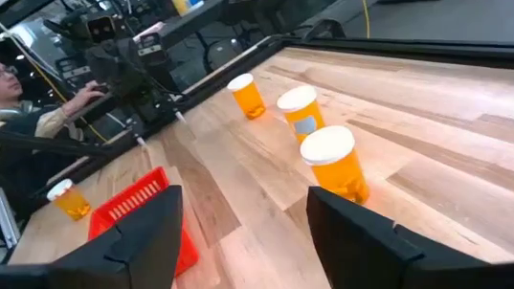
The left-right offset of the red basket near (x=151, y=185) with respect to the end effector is 102 mm left.
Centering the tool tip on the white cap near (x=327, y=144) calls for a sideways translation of 80 mm right.
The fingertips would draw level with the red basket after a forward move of 278 mm.
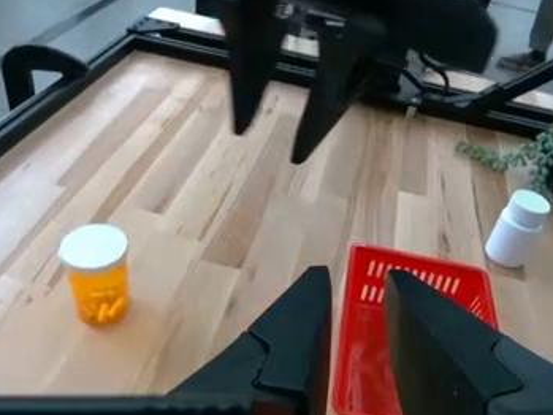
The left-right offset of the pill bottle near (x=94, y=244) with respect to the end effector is 166 mm left.
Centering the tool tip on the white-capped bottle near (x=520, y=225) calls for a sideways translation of 179 mm right.
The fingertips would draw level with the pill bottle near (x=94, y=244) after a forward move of 229 mm.
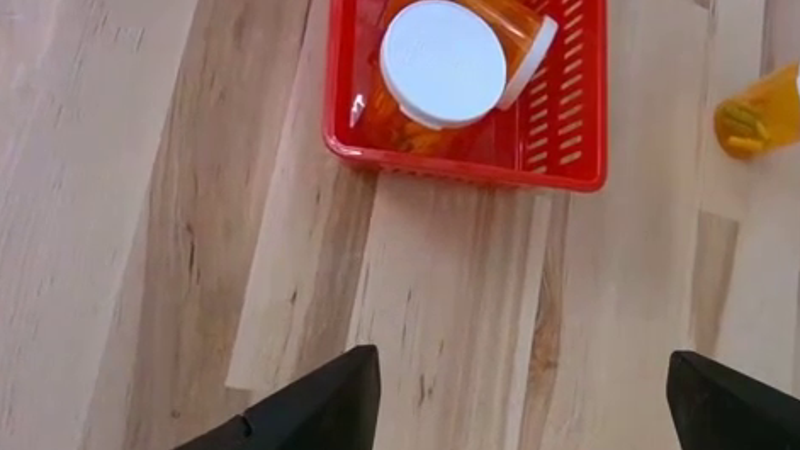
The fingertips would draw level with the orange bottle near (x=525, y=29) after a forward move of 159 mm.
